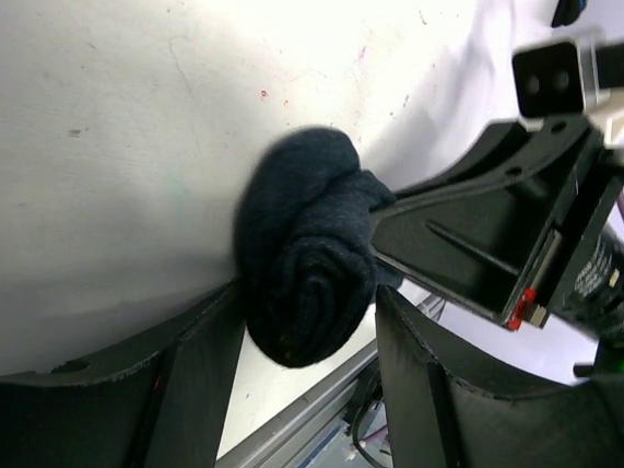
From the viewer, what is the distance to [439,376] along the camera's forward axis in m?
0.072

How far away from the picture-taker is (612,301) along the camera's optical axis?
0.218 metres

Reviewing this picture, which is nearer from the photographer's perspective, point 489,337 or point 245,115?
point 245,115

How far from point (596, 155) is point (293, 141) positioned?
14.2 cm

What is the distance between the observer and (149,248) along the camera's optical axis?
109 millimetres

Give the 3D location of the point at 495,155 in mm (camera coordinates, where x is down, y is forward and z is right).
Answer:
(-39, 211, 92)

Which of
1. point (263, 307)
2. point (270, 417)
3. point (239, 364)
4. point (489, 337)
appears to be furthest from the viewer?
point (489, 337)

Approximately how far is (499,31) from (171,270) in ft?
1.057

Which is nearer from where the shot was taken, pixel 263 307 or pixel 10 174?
pixel 10 174

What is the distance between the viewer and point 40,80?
0.240 ft

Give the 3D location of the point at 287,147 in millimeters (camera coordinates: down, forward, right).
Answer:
(-29, 142, -8)

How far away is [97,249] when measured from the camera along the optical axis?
9.6 cm

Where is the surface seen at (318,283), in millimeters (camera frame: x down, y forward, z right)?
(14, 120, 2)

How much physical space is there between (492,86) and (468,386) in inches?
15.04

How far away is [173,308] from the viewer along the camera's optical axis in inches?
4.94

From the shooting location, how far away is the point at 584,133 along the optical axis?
186 mm

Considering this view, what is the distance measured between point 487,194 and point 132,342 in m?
0.156

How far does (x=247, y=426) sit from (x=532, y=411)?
7.48 inches

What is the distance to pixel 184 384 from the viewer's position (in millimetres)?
94

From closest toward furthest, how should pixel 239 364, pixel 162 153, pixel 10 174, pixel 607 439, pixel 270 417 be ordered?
pixel 607 439 < pixel 10 174 < pixel 162 153 < pixel 239 364 < pixel 270 417

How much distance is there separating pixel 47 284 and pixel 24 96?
38mm

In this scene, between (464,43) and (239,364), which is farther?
(464,43)

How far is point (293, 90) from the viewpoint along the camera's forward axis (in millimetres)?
134
